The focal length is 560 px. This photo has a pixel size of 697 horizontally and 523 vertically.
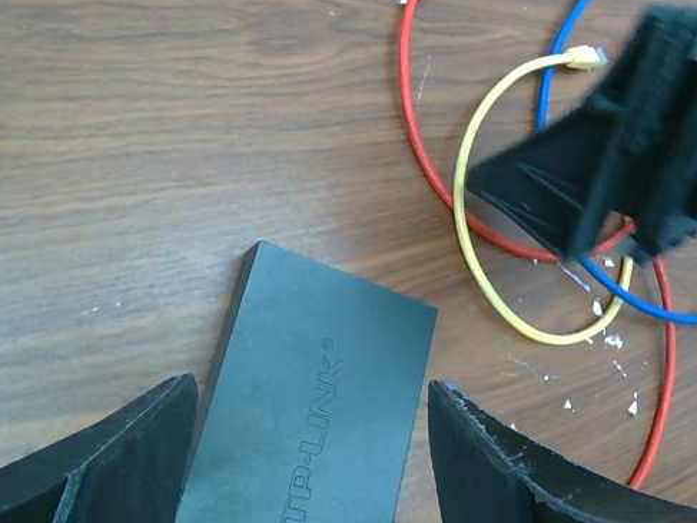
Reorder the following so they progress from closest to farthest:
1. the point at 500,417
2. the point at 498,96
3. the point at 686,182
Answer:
the point at 686,182, the point at 500,417, the point at 498,96

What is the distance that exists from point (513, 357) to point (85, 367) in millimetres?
233

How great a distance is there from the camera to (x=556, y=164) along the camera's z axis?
25.4cm

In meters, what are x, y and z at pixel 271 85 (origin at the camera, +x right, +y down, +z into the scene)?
(-0.041, -0.093, 0.301)

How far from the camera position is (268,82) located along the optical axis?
0.30 metres

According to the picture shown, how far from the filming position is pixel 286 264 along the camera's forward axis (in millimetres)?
257

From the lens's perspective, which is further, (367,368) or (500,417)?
(500,417)

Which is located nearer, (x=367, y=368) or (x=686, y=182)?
(x=686, y=182)

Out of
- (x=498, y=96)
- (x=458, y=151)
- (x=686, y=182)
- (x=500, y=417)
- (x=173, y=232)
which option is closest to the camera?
(x=686, y=182)

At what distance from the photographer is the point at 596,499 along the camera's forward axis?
0.234ft

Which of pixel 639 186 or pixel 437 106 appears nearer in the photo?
pixel 639 186

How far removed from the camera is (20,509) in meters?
0.07

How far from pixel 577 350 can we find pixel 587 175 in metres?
0.15

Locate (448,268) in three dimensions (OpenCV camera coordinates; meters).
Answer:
(0.058, 0.004, 0.325)

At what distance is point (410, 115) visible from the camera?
0.33 meters

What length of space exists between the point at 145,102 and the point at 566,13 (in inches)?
12.12

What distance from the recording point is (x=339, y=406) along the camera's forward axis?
0.25 meters

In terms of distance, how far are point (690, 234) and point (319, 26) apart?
21.9 cm

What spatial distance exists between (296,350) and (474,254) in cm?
12.8

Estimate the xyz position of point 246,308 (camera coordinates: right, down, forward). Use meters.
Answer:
(-0.045, 0.021, 0.245)

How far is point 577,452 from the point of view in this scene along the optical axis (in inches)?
13.33

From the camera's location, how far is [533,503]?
7.2 centimetres

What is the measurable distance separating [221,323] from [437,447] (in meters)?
0.15
